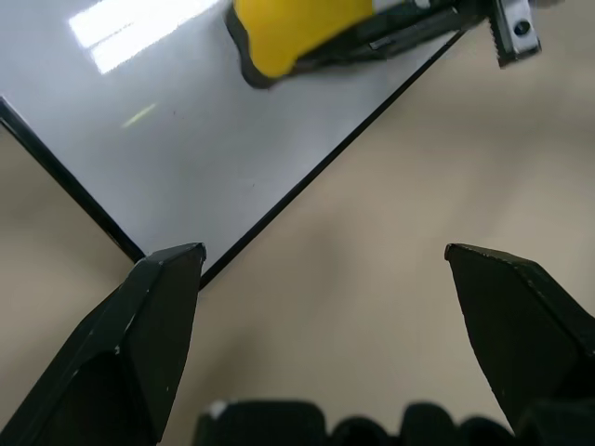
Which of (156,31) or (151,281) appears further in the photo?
(156,31)

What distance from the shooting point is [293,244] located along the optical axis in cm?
18.7

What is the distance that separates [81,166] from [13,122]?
0.022 m

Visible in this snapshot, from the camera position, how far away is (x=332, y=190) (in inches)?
8.10

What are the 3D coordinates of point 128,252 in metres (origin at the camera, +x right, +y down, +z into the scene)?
(-0.064, 0.010, 0.137)

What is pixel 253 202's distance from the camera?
175 millimetres

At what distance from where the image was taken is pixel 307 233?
0.627 feet

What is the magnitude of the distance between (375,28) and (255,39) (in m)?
0.050

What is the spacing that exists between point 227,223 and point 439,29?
4.95 inches

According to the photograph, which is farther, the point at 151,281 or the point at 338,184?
the point at 338,184

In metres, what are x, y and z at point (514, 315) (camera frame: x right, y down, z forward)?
(0.044, 0.019, 0.074)

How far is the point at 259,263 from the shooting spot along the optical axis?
17.9 cm

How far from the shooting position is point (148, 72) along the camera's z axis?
134 millimetres

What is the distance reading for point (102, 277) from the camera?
146 millimetres

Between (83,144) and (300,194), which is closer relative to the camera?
(83,144)

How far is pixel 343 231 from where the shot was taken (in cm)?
19.5

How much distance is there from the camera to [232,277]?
173 millimetres

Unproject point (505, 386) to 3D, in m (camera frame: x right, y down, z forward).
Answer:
(0.044, 0.034, 0.076)

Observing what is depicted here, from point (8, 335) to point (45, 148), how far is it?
0.077 meters

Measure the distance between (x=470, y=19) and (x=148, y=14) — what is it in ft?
0.431

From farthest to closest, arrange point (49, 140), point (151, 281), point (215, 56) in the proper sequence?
1. point (215, 56)
2. point (49, 140)
3. point (151, 281)

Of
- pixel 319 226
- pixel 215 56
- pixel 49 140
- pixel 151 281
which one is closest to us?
pixel 151 281

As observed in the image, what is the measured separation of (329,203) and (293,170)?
2.9cm
